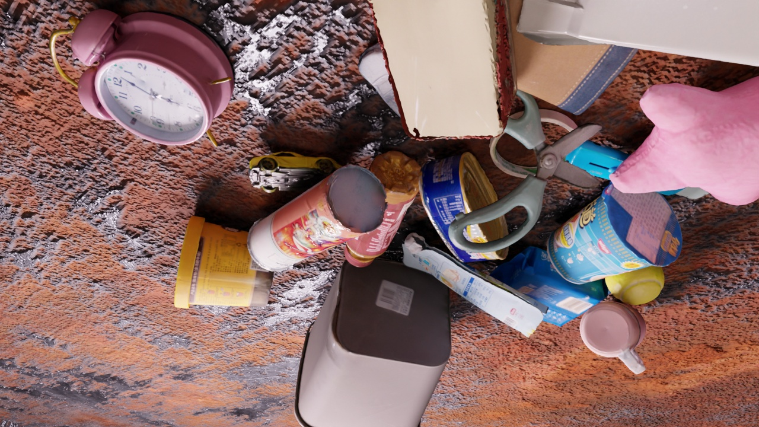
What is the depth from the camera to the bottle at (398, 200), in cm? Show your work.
Edges: (398, 151), (362, 267)
Physical size across the line of sight ≈ 14.0 cm
Size in pixels = sqrt((398 - 362)^2 + (267 - 151)^2) = 121 px
Focal length ≈ 540 px
Distance from the camera = focal length * physical size / size in pixels = 540 * 14.0 / 121 = 62.5 cm
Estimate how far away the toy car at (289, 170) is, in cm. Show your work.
Edges: (248, 175), (341, 165)
Physical size across the line of sight ≈ 10.2 cm
Size in pixels = sqrt((341 - 248)^2 + (175 - 165)^2) = 94 px
Distance from the camera = focal length * physical size / size in pixels = 540 * 10.2 / 94 = 58.6 cm
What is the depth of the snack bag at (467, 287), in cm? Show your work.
Edges: (403, 243), (539, 323)
Physical size across the line of sight ≈ 19.5 cm
Size in pixels = sqrt((539 - 403)^2 + (323 - 243)^2) = 158 px
Distance from the camera = focal length * physical size / size in pixels = 540 * 19.5 / 158 = 66.6 cm
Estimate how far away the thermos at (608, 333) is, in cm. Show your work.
Edges: (630, 306), (631, 370)
Physical size across the line of sight ≈ 8.1 cm
Size in pixels = sqrt((631 - 630)^2 + (370 - 306)^2) = 64 px
Distance from the camera = focal length * physical size / size in pixels = 540 * 8.1 / 64 = 68.3 cm
